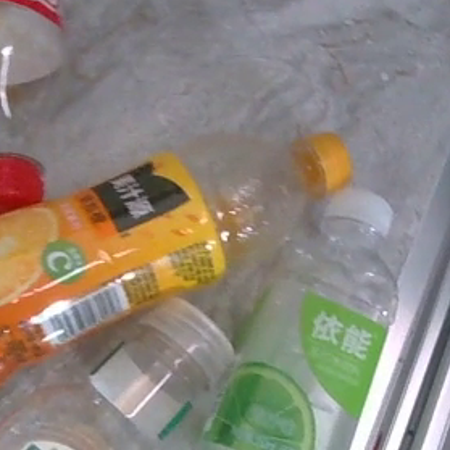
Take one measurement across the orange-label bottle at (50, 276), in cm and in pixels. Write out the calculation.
Actual span ≈ 5.3 cm
Opposite edges: (18, 210), (79, 335)
Span in pixels = √((79 − 18)² + (335 − 210)²) = 139 px
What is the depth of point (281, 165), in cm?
33.6
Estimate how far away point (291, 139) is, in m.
0.350
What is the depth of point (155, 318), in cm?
25.9
